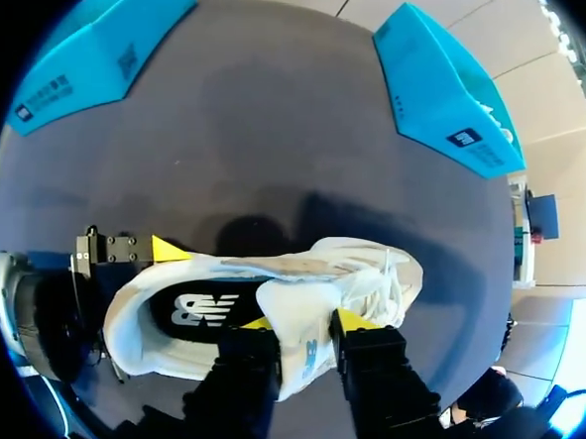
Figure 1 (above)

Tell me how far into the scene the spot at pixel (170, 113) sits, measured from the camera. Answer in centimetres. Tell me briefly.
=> 19.4 centimeters from the camera.
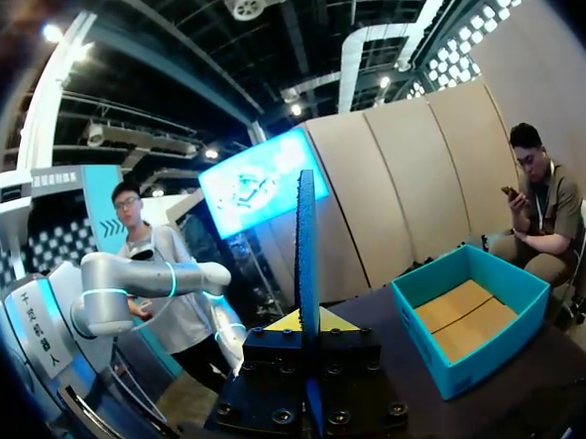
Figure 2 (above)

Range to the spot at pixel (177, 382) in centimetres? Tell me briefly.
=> Close to 158.5 centimeters.
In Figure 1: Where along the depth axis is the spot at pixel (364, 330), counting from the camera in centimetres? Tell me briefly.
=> Close to 8.4 centimeters.
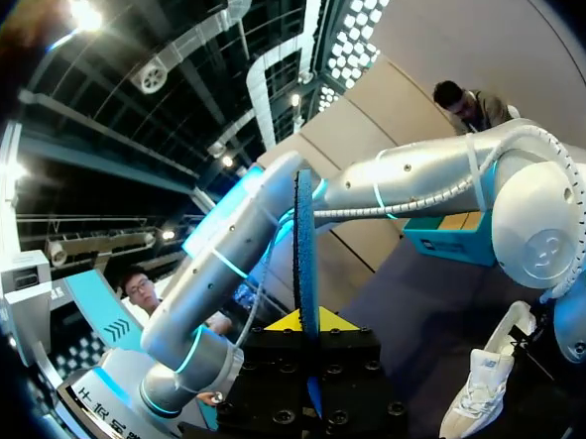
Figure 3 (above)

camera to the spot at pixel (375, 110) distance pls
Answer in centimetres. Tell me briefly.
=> The spot at pixel (375, 110) sits about 220.2 centimeters away.
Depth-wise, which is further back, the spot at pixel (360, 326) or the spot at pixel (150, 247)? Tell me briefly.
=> I'd go with the spot at pixel (150, 247).
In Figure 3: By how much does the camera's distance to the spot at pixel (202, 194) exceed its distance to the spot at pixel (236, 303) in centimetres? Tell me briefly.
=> 421.3 centimeters behind.
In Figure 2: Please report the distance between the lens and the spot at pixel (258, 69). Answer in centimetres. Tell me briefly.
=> It's about 419.0 centimeters away.
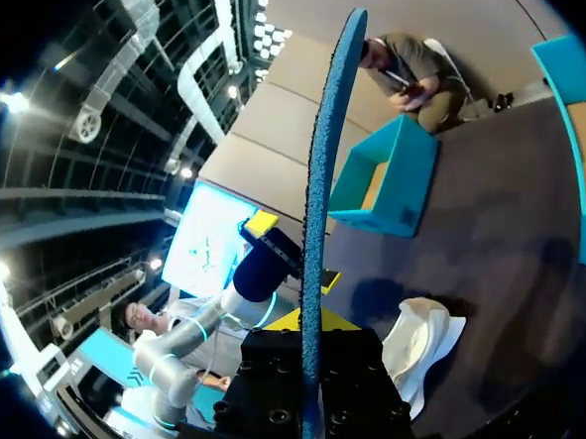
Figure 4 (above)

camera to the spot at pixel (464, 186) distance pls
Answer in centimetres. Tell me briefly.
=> About 33.8 centimeters.
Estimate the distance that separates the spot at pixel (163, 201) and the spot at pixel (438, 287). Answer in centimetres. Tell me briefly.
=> Roughly 698.0 centimeters.
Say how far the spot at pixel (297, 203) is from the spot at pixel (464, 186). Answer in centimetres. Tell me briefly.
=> Looks like 184.4 centimeters.
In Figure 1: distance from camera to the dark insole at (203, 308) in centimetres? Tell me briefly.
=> Around 14.8 centimeters.
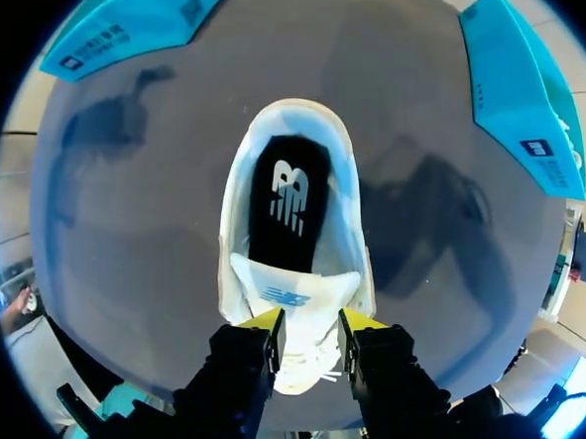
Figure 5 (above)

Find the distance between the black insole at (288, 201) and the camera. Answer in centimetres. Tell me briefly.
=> About 16.4 centimeters.
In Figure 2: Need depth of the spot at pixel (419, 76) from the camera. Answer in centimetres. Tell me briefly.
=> Approximately 420.9 centimeters.
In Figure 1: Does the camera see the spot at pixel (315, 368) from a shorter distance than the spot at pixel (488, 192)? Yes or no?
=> yes
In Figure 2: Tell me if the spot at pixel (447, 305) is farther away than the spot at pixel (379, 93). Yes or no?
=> no
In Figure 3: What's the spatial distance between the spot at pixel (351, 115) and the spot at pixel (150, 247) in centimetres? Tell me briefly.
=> ~707.4 centimeters
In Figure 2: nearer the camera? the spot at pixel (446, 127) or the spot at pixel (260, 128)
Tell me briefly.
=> It looks like the spot at pixel (446, 127) is nearer.
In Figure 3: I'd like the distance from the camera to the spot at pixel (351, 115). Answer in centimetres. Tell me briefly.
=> About 225.0 centimeters.
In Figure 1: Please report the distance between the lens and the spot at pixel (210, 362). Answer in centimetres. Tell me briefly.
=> Its depth is about 12.1 centimeters.
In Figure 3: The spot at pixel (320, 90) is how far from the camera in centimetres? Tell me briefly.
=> Estimated at 587.4 centimeters.
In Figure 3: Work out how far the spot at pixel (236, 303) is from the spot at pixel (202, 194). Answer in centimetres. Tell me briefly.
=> Somewhere around 511.2 centimeters.
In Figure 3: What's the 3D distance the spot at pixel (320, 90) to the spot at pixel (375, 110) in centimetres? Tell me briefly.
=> Estimated: 466.0 centimeters.
